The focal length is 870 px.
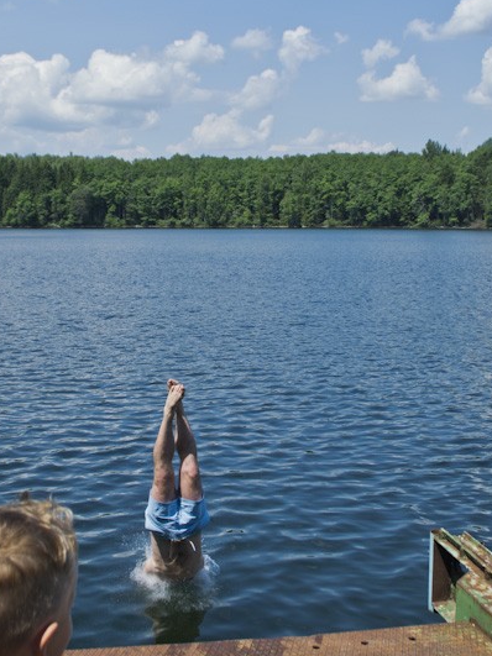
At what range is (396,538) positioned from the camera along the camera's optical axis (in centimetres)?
1088

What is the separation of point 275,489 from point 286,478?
1.83ft

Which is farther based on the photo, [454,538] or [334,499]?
[334,499]

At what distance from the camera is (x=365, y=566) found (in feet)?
32.7

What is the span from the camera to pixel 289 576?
9.64m

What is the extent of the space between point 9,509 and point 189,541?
6.79m

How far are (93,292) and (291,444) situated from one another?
97.7ft

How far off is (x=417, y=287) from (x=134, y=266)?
24639 millimetres

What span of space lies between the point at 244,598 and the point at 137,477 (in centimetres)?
444

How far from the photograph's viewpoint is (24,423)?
53.5ft

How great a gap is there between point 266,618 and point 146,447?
6.42 m

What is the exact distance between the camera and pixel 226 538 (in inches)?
424

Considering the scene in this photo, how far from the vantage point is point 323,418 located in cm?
1698

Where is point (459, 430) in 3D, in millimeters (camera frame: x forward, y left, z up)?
(16337, -3948, -1902)

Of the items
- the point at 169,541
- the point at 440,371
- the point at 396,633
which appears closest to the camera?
the point at 396,633

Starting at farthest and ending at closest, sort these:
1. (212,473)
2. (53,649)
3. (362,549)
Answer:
(212,473) → (362,549) → (53,649)

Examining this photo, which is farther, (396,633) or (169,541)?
(169,541)

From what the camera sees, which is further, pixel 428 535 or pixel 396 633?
pixel 428 535

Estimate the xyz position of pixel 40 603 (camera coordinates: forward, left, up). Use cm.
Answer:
(208, 49, -66)

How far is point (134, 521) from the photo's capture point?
443 inches

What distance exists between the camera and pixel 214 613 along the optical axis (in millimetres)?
8630

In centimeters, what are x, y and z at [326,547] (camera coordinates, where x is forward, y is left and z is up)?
(1050, -97, -263)

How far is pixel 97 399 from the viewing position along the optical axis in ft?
60.1
